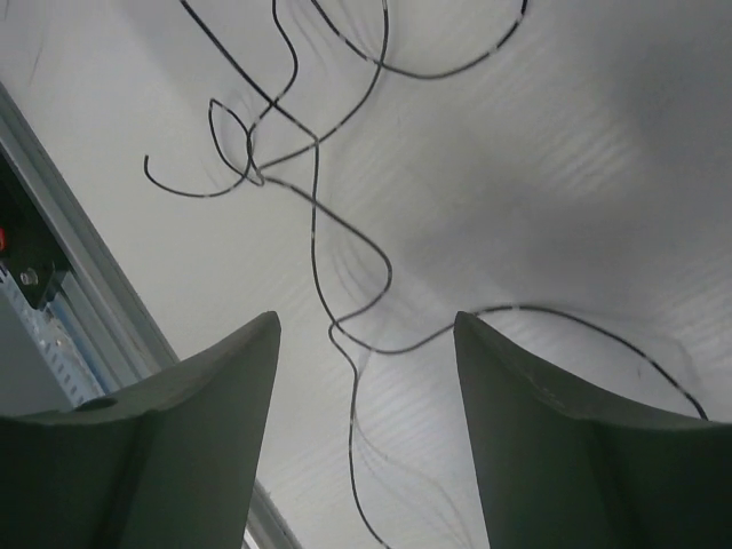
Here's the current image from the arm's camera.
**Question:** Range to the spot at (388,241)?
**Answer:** about 7.4 inches

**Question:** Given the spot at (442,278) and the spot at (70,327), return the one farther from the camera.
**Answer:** the spot at (70,327)

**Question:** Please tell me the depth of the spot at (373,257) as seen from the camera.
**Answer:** about 7.6 inches

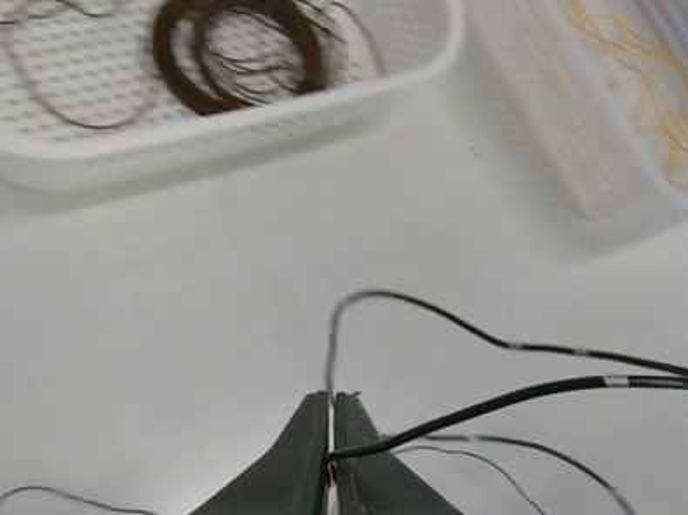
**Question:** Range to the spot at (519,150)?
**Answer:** about 23.1 inches

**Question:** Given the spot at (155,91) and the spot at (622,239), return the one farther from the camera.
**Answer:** the spot at (622,239)

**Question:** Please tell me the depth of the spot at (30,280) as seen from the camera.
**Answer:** about 15.7 inches

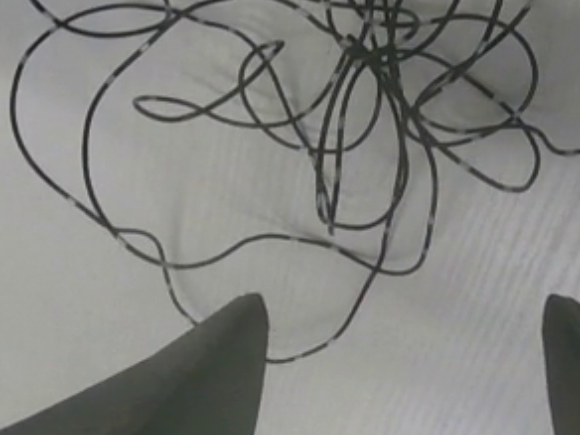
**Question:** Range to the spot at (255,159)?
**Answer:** about 9.5 inches

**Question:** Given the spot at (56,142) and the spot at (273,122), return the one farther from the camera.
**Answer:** the spot at (56,142)

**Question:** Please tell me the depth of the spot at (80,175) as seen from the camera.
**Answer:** about 10.6 inches

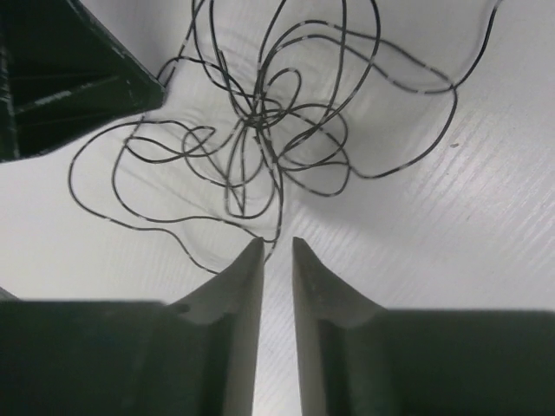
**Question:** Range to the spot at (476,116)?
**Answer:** about 5.8 inches

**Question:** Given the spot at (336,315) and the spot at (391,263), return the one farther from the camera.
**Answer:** the spot at (391,263)

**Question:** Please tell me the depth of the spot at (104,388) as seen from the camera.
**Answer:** about 1.1 inches

